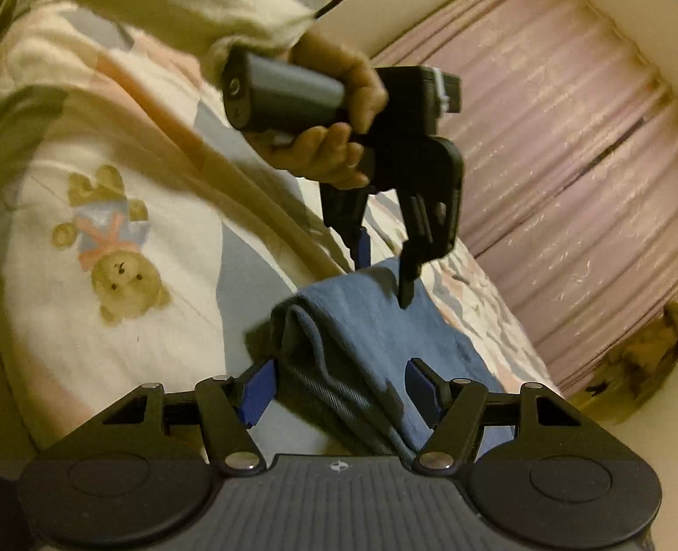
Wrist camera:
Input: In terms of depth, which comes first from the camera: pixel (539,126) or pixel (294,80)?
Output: Pixel (294,80)
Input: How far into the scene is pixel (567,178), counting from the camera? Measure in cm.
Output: 157.0 cm
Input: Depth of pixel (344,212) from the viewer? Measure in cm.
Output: 28.8 cm
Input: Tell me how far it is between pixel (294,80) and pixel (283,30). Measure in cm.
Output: 3.6 cm
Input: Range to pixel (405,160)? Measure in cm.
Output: 22.0 cm
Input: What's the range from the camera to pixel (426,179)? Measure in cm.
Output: 21.5 cm
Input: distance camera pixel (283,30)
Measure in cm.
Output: 14.8 cm
